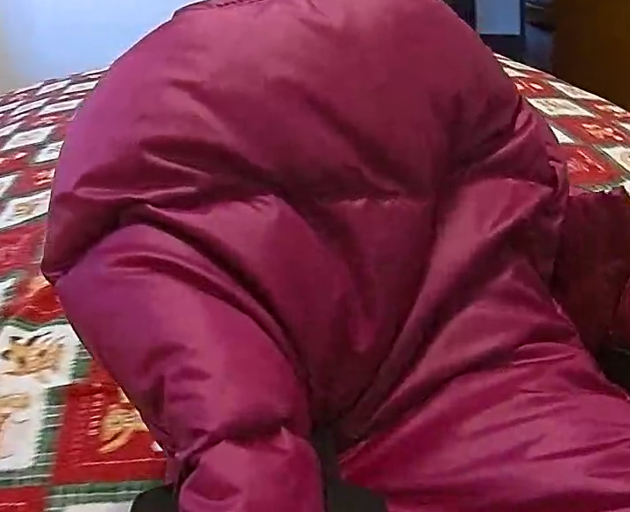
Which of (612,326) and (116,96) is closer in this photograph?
(116,96)

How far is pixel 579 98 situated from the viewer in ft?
2.346

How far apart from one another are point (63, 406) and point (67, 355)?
46 millimetres

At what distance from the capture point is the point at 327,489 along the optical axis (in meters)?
0.088

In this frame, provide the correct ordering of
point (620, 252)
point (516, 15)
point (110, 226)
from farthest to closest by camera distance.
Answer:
1. point (516, 15)
2. point (620, 252)
3. point (110, 226)

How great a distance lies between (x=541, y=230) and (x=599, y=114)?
62.1 centimetres

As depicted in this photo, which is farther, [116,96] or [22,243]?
[22,243]

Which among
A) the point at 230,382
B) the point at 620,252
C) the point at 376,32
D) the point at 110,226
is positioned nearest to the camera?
the point at 230,382

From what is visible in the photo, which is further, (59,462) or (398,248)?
(59,462)

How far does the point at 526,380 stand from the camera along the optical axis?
12.5 centimetres

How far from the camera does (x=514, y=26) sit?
403.5cm

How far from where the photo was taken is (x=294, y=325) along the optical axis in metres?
0.109

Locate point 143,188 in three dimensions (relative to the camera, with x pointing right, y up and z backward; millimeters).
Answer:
(-36, 15, -109)

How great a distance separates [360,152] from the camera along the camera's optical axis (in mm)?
123

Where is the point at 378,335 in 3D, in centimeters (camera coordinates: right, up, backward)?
(1.5, -1.8, -12.3)

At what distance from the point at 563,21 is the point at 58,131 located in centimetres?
269.3

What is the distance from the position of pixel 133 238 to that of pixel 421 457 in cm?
8.0

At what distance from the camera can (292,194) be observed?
11.7 cm

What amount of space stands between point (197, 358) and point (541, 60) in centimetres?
431.9

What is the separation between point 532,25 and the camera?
4.140 metres

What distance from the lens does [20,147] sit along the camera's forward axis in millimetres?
735

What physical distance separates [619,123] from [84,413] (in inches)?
27.42

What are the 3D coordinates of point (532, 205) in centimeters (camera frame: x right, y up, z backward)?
(6.6, 1.6, -15.4)
